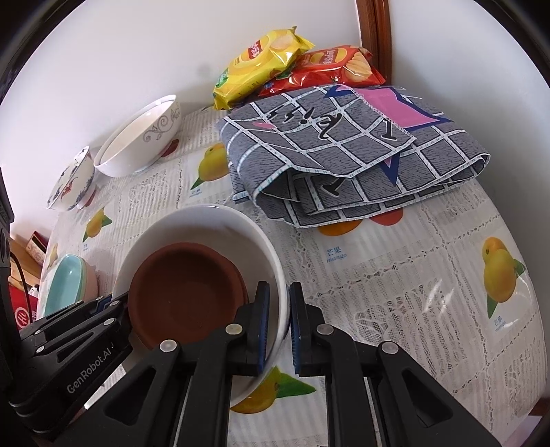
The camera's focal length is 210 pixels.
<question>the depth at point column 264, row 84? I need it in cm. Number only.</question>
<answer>28.5</answer>
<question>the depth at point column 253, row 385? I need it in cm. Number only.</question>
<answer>7.4</answer>
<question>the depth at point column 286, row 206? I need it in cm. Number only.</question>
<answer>16.8</answer>
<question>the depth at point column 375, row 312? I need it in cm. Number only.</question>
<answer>13.6</answer>
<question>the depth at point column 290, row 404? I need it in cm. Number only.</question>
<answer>11.5</answer>
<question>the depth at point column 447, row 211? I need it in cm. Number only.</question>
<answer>15.7</answer>
